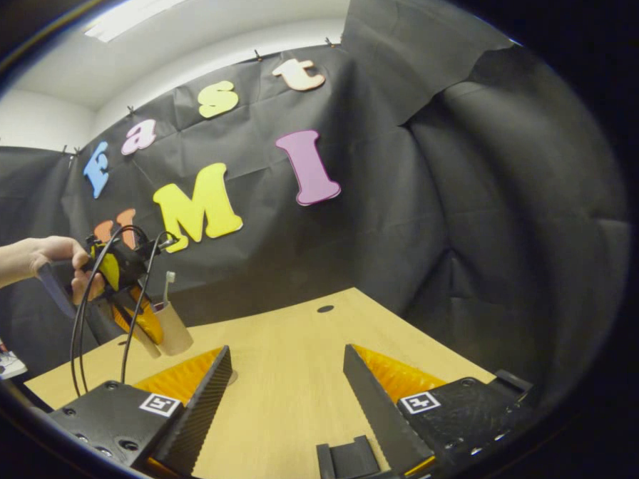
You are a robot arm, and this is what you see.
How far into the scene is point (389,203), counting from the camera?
about 29.4 inches
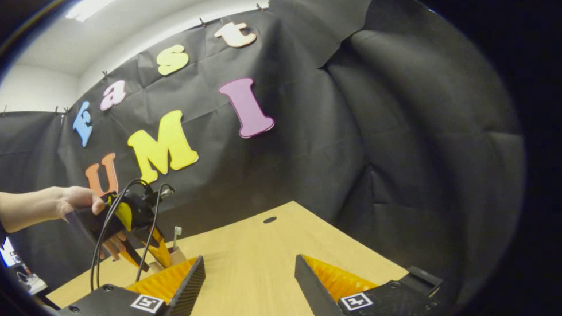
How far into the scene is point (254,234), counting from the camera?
about 21.4 inches
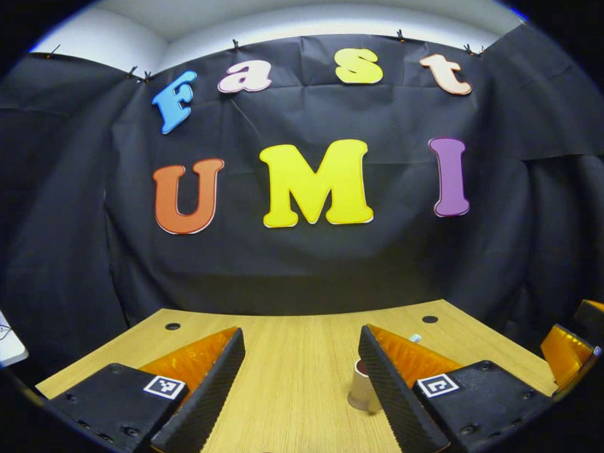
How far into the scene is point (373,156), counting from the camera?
about 20.4 inches
